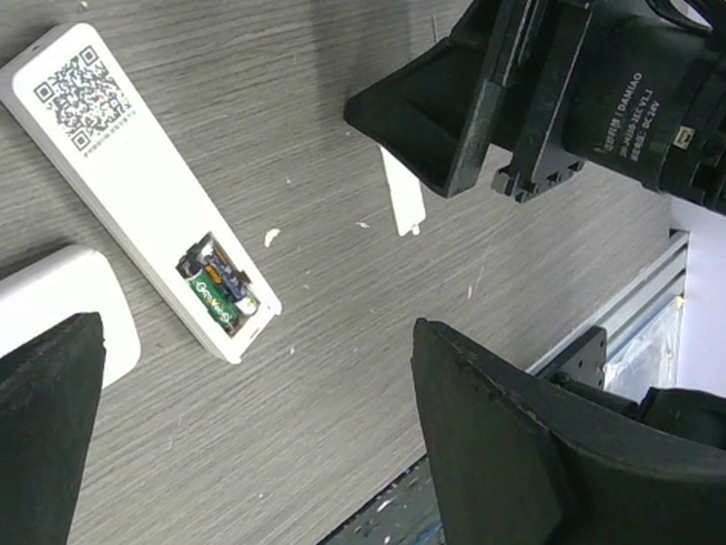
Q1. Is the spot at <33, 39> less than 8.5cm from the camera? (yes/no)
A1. no

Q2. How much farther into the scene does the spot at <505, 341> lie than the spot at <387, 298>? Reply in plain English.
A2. The spot at <505, 341> is 11.7cm farther back.

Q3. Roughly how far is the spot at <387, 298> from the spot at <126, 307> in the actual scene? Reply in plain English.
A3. Straight line: 18.0cm.

